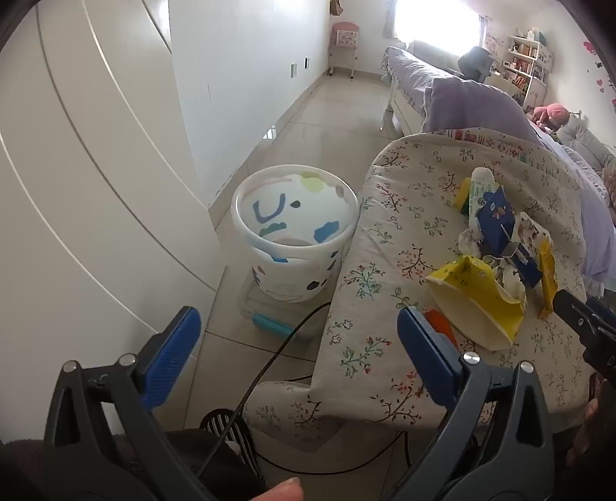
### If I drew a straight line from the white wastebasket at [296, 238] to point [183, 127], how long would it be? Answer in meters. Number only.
0.321

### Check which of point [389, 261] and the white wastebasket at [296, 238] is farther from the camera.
white wastebasket at [296, 238]

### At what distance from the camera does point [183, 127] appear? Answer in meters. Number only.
0.318

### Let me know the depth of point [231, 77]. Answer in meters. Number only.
0.570

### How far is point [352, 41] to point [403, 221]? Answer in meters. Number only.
2.993

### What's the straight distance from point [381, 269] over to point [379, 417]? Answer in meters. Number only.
0.158

